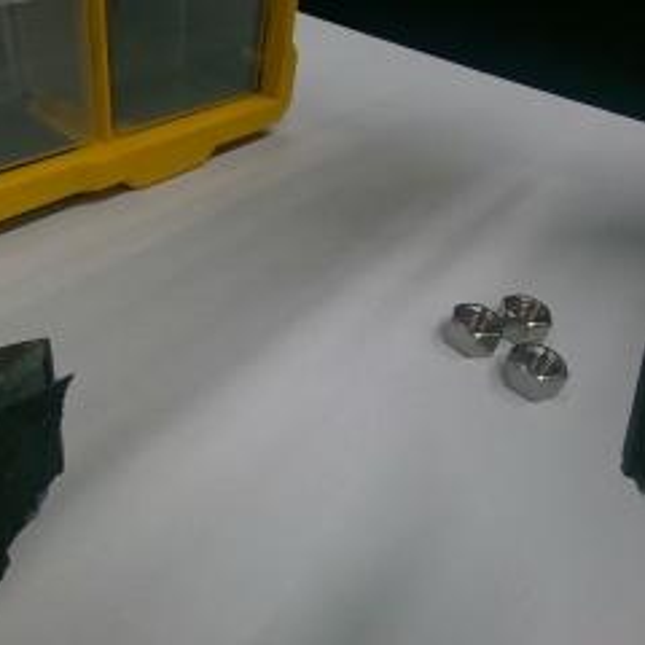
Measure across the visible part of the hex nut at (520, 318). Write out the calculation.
Physical size ≈ 2.0 cm
Endpoints: (503, 318), (549, 318)
Apparent size = 549 - 503 = 46 px
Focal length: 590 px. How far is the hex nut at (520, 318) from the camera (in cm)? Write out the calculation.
Depth = focal length × physical size / apparent size = 590 × 2.0 / 46 = 25.7 cm
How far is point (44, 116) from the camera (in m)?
0.253
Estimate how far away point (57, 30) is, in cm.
23.7
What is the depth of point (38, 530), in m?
0.161
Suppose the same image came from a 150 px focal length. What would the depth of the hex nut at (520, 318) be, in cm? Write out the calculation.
Depth = focal length × physical size / apparent size = 150 × 2.0 / 46 = 6.5 cm
